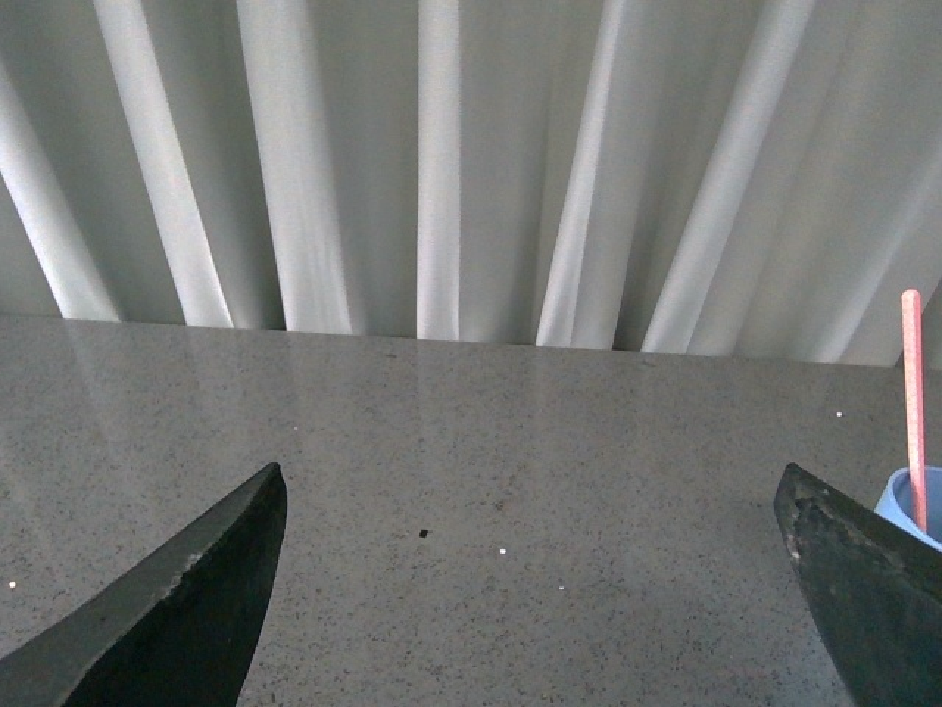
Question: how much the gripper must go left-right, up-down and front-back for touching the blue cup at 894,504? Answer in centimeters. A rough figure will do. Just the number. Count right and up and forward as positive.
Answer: [23, -17, 17]

